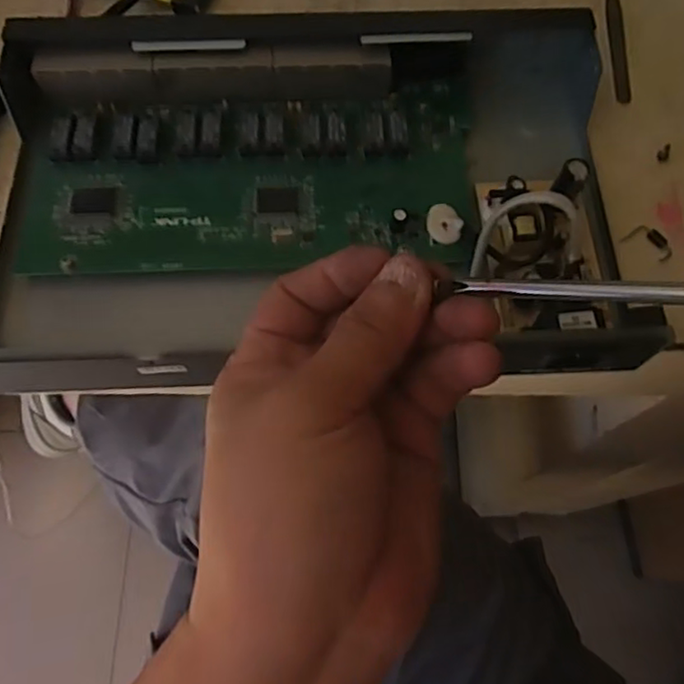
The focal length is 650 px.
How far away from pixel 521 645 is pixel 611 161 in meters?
0.309

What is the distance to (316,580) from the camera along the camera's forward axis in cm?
17.1

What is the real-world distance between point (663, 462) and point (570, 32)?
0.386 meters

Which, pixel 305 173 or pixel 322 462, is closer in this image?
pixel 322 462

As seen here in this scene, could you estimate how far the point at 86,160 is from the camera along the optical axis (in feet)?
1.036

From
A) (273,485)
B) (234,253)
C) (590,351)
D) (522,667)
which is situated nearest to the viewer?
(273,485)

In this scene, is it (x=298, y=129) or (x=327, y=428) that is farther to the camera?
(x=298, y=129)

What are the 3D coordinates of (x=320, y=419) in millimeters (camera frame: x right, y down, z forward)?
(-6, 19, 177)

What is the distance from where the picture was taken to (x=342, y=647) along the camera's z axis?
0.582ft

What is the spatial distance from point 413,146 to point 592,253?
102 millimetres

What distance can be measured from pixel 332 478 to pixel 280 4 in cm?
29.9

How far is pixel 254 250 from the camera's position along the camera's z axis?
30.3 centimetres

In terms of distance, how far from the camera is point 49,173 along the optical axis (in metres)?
0.315

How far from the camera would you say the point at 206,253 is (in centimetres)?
30.3

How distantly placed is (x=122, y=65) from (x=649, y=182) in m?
0.270

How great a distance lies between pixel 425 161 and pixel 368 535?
20.2cm

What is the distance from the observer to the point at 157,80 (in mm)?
310

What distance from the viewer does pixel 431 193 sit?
12.28 inches

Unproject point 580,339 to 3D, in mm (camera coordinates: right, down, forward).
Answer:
(96, -2, 263)

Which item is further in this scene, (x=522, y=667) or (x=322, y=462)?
(x=522, y=667)

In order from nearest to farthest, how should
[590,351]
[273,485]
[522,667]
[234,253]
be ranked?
[273,485], [590,351], [234,253], [522,667]

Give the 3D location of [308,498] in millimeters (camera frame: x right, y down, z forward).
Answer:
(-9, 39, 172)

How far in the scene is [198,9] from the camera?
1.156 ft
